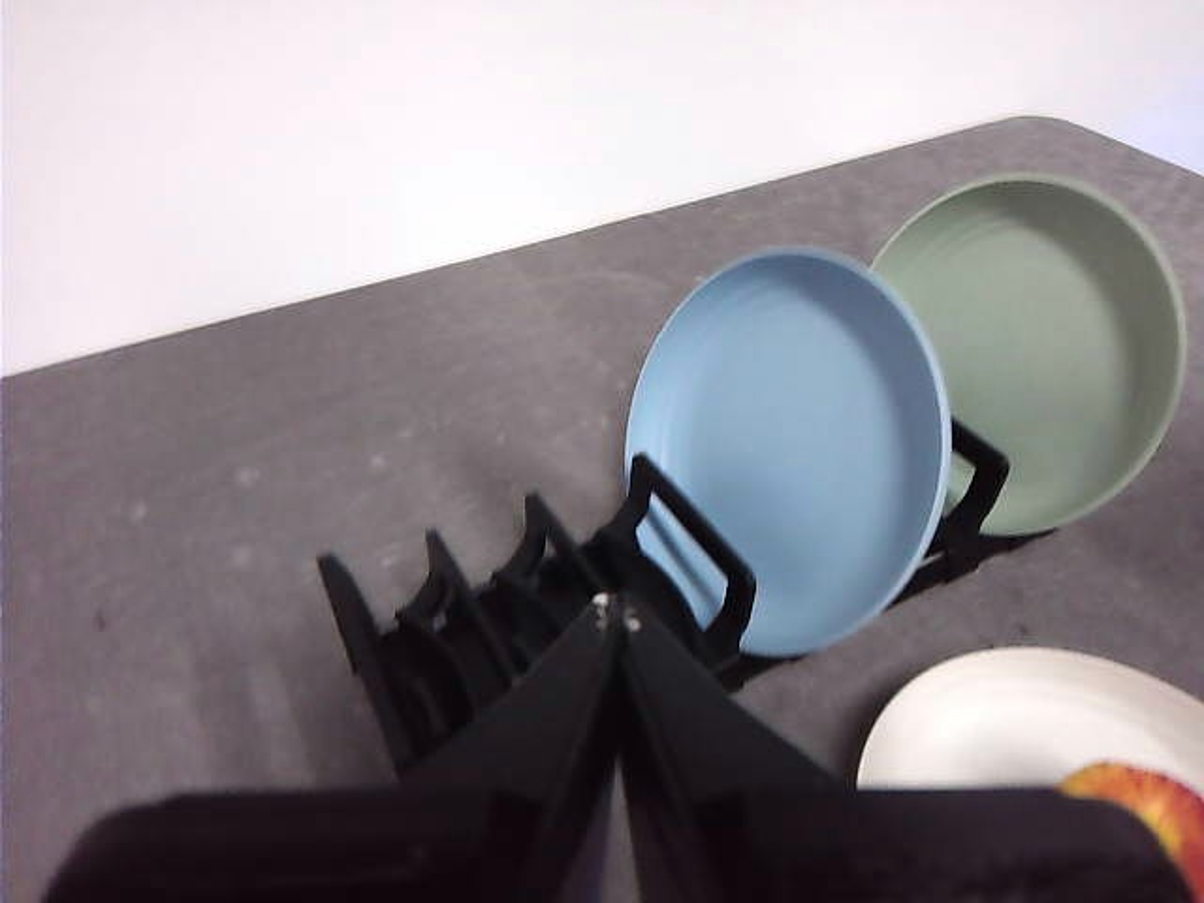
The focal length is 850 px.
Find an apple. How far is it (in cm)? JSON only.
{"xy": [1156, 798], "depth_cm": 32.3}
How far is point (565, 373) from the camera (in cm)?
65.5
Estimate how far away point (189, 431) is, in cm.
59.8
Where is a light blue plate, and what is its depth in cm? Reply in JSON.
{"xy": [792, 405], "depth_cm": 44.2}
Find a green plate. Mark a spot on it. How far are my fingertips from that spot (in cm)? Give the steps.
Where the fingertips would meet: at (616, 625), depth ≈ 13.3 cm
Green plate: at (1043, 292), depth ≈ 48.6 cm
Forward = object depth - fingertip depth = 48.6 - 13.3 = 35.3 cm
Right of the fingertips ≈ 24.1 cm
Down from the fingertips ≈ -11.8 cm
Straight-line distance = √(forward² + right² + down²) = √(35.3² + 24.1² + (-11.8)²) = 44.3 cm
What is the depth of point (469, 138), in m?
0.729
